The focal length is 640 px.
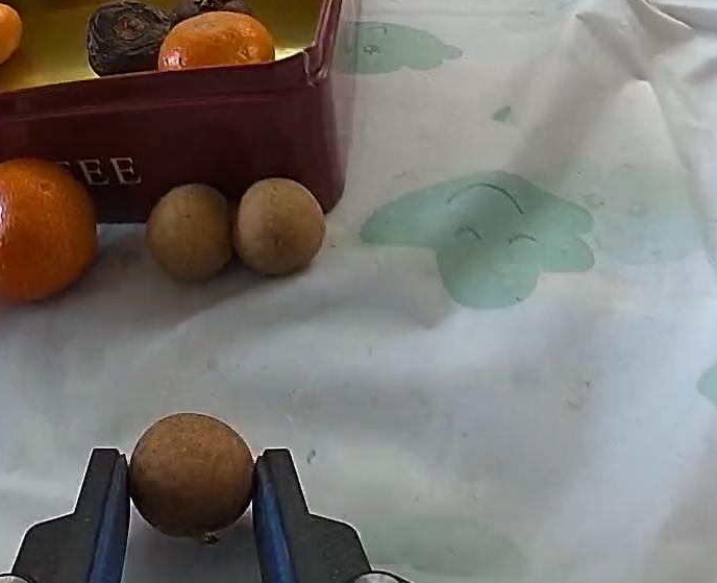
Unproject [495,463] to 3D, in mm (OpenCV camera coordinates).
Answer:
(30, 36, 132)

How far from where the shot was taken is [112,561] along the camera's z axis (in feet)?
0.279

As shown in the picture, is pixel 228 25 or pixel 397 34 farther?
pixel 397 34

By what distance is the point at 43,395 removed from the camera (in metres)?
0.145

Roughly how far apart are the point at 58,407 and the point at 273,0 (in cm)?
22.4

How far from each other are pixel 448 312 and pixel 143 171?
92mm

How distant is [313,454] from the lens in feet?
0.444

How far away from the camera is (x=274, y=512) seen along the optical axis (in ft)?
0.319

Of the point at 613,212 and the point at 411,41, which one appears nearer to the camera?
the point at 613,212

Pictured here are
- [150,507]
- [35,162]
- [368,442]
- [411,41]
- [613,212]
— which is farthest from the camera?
[411,41]

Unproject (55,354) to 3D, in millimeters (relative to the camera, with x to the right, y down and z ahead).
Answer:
(-78, 16, 153)

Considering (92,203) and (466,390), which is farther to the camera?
(92,203)

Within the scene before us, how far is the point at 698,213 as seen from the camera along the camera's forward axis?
0.175m

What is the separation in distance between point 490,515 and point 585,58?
17.1cm

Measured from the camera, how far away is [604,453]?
131 millimetres

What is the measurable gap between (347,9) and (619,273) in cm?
11.9

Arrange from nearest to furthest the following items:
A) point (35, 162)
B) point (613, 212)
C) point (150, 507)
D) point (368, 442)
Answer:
1. point (150, 507)
2. point (368, 442)
3. point (35, 162)
4. point (613, 212)

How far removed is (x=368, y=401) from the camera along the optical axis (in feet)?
0.472

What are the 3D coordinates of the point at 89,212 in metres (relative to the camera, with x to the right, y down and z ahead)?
(-0.072, -0.022, 0.161)

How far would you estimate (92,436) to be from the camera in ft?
0.451

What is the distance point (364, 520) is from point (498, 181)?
0.104 metres

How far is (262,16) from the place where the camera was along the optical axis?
0.900 ft

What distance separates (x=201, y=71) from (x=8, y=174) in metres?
0.059
